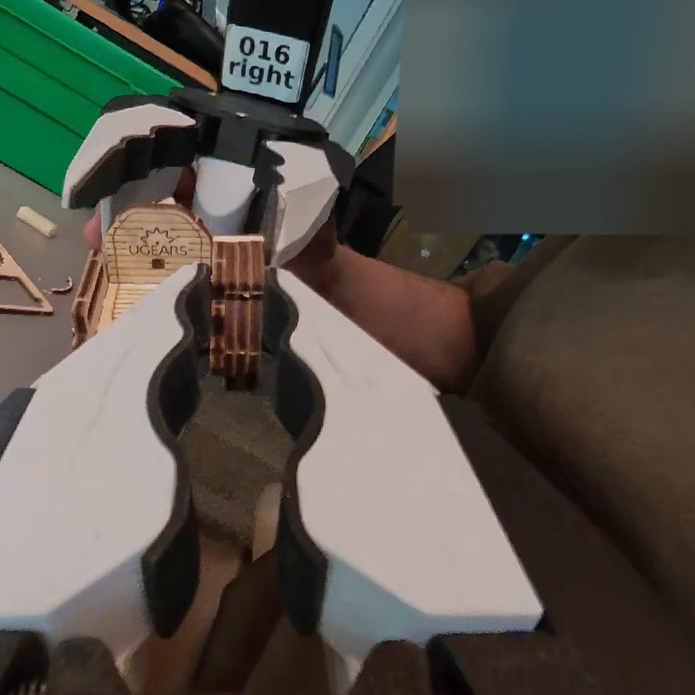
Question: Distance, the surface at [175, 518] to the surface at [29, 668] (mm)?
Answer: The distance separating the surface at [175, 518] and the surface at [29, 668] is roughly 21 millimetres.

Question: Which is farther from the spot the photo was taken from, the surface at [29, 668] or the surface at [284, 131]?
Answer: Seen from the camera, of the surface at [29, 668] and the surface at [284, 131] the further one is the surface at [284, 131].

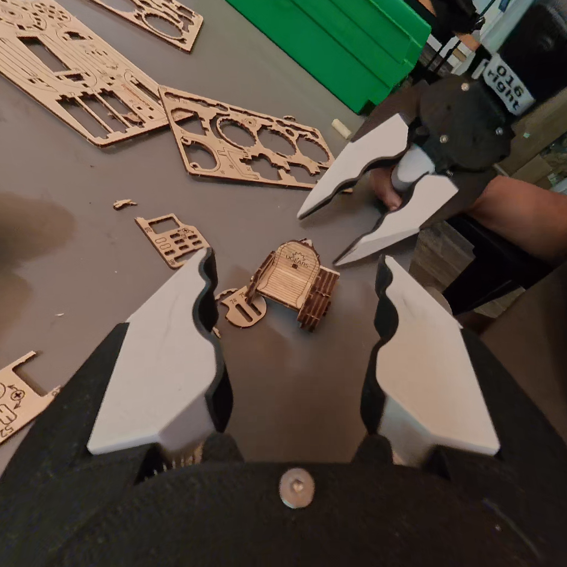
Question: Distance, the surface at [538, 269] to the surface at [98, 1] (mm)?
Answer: The distance separating the surface at [538, 269] and the surface at [98, 1] is roughly 527 millimetres.

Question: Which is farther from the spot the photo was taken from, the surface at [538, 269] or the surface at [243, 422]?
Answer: Seen from the camera, of the surface at [538, 269] and the surface at [243, 422] the further one is the surface at [538, 269].

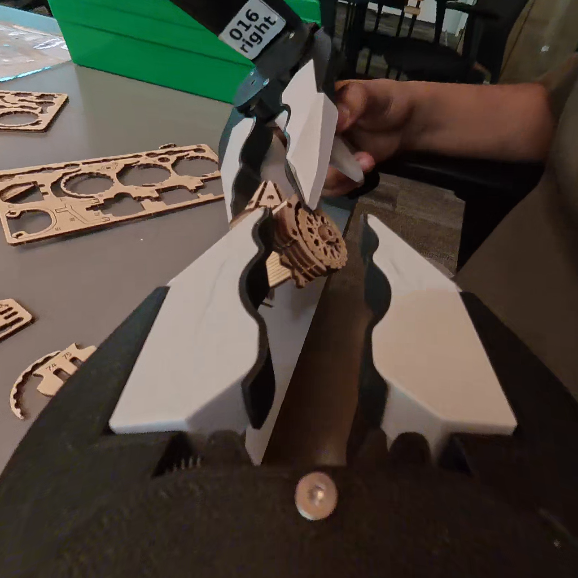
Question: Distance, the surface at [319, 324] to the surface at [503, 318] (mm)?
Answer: The distance separating the surface at [319, 324] and the surface at [503, 318] is roughly 104 millimetres.

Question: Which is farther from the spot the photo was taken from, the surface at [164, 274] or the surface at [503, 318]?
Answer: Seen from the camera, of the surface at [164, 274] and the surface at [503, 318] the further one is the surface at [164, 274].

